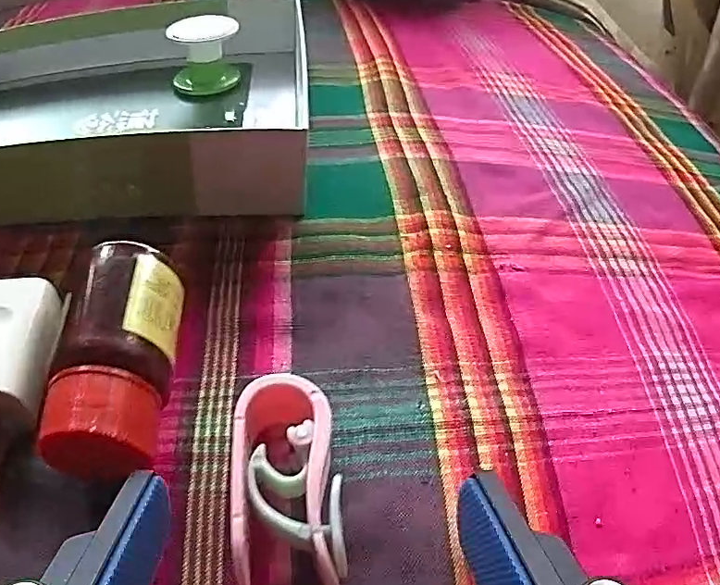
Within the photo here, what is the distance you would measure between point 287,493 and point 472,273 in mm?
100

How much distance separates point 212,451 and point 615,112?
0.923ft

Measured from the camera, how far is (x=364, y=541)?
0.393 feet

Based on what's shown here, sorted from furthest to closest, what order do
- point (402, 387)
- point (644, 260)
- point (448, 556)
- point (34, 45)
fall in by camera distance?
1. point (34, 45)
2. point (644, 260)
3. point (402, 387)
4. point (448, 556)

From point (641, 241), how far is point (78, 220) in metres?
0.215

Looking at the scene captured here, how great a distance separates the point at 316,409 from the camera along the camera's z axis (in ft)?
0.402

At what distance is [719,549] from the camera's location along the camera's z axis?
120 mm

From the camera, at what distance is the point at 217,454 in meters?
0.132

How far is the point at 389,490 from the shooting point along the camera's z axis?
129 millimetres

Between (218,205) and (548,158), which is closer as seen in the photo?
(218,205)

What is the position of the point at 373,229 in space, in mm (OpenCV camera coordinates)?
(5, -22, 195)

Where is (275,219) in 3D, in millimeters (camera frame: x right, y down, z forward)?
(-29, -25, 195)

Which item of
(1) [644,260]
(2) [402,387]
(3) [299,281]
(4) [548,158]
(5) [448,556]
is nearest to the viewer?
(5) [448,556]

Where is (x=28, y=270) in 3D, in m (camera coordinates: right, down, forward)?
(-0.113, -0.009, 0.171)

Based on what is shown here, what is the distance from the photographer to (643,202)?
22.7 cm

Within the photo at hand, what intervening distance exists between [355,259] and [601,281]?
0.282 ft

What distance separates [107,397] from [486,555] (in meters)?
0.083

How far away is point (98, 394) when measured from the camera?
11.1 cm

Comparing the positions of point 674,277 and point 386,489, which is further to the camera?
point 674,277

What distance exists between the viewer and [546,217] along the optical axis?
0.210 meters

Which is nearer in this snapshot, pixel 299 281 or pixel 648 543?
pixel 648 543

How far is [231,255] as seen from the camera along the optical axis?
181mm

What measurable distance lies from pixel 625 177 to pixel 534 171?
0.161 feet
